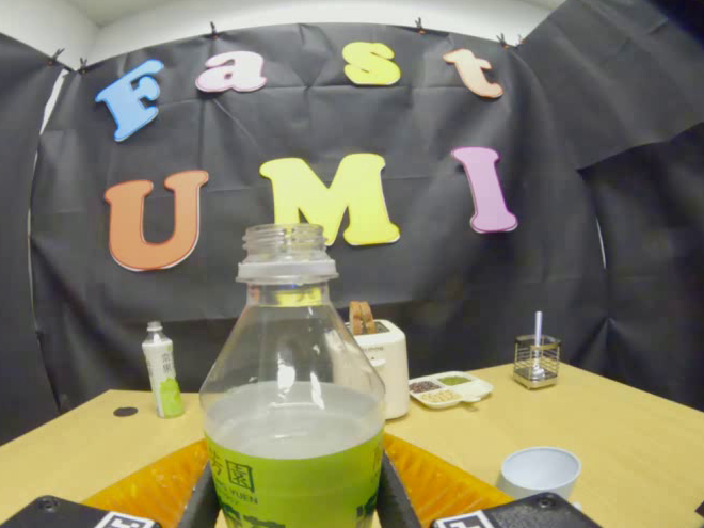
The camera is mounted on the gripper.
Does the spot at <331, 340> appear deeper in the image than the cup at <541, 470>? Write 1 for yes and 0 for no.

0

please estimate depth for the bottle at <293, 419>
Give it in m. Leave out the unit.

0.086

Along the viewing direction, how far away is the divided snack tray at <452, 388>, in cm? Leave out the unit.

59.7

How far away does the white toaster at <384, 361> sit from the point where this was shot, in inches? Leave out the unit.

19.5

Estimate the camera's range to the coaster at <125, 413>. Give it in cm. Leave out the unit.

50.8

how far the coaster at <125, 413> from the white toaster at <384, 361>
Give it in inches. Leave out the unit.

20.6

